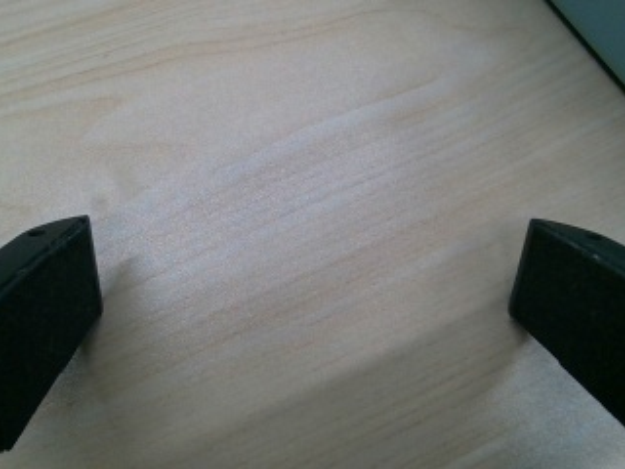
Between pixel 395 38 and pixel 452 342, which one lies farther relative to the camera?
pixel 395 38

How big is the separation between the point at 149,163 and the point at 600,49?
0.13m

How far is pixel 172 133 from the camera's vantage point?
109mm

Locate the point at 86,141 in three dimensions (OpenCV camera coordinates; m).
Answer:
(-0.059, -0.024, 0.106)

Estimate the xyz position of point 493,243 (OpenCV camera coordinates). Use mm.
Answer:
(44, 2, 107)

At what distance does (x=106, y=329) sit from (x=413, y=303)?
7.0cm

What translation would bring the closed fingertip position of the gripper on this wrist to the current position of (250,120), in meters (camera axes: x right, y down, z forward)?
(-0.017, -0.033, 0.001)

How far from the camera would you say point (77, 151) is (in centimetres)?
10.5

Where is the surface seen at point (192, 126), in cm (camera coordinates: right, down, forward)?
(-3.2, -2.9, 11.1)

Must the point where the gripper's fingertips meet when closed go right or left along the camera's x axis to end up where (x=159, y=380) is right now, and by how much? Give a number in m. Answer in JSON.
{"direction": "left", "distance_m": 0.034}

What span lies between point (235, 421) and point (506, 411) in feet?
0.19

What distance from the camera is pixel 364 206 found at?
0.352 ft

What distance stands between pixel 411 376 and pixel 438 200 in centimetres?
4.3

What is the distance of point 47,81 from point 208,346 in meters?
0.09

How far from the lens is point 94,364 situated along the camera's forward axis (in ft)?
0.29

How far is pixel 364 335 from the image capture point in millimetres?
97

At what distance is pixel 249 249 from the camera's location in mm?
101

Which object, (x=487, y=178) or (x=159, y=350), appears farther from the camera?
(x=487, y=178)

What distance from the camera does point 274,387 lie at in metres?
0.09

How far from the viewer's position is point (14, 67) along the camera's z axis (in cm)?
11.2

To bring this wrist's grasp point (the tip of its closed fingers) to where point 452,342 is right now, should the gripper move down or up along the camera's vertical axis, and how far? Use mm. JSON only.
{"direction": "down", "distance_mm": 22}

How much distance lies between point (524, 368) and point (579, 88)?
0.263 ft

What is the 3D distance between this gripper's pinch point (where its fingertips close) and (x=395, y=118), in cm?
4.0

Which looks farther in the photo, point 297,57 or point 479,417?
point 297,57

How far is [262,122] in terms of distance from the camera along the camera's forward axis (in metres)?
0.11
